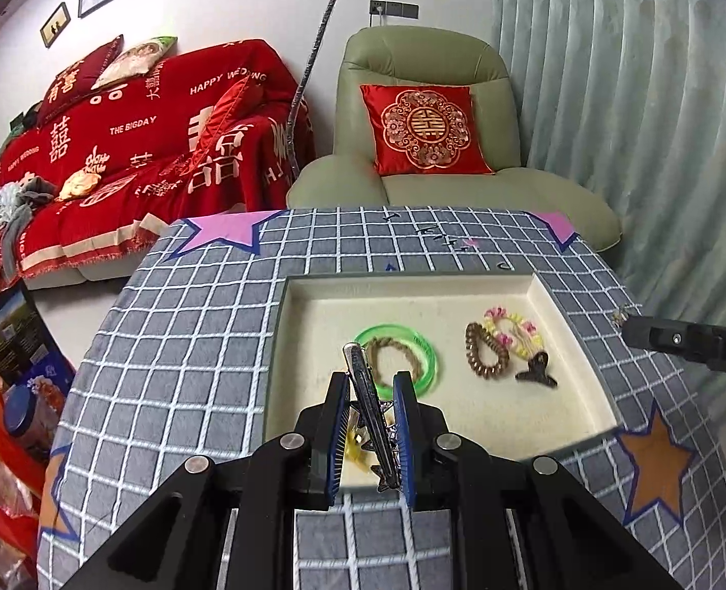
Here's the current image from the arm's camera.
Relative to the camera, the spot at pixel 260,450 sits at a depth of 3 inches.
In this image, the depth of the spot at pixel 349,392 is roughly 4 inches.
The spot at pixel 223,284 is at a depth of 14 inches.
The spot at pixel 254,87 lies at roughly 36 inches from the camera.
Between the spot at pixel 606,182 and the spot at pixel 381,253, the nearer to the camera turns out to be the spot at pixel 381,253.
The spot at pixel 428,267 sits 16 inches from the camera.
